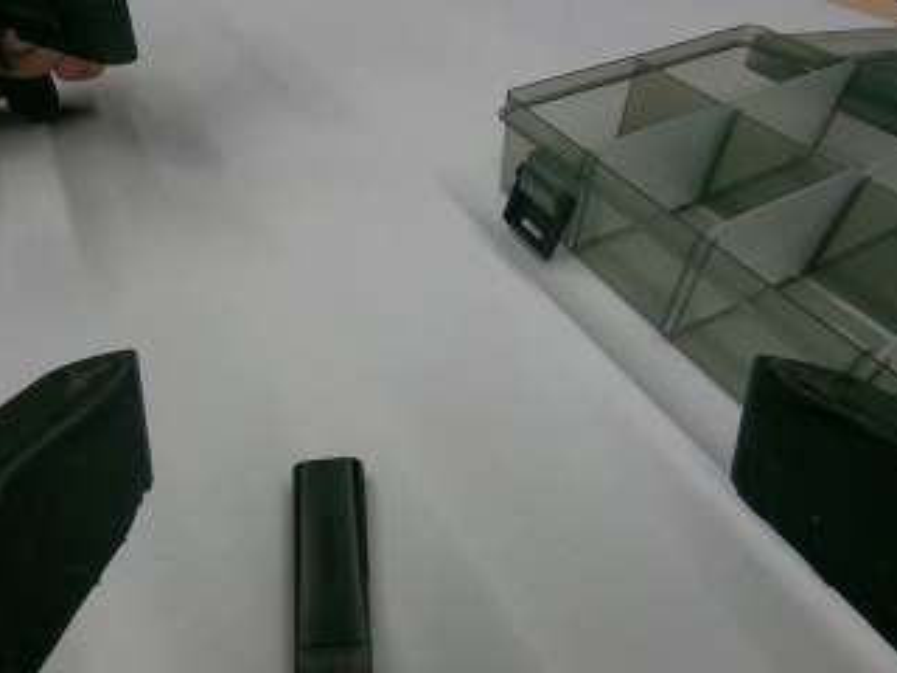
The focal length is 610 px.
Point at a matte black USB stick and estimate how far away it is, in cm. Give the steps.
Position in the image: (343, 579)
Opposite edges: (295, 565), (365, 565)
Apparent span = 365 - 295 = 70 px
Actual span ~ 1.6 cm
Depth = focal length * actual span / apparent span = 610 * 1.6 / 70 = 13.9 cm
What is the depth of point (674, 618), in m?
0.138
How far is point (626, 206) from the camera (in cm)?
18.4
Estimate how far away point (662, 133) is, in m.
0.204
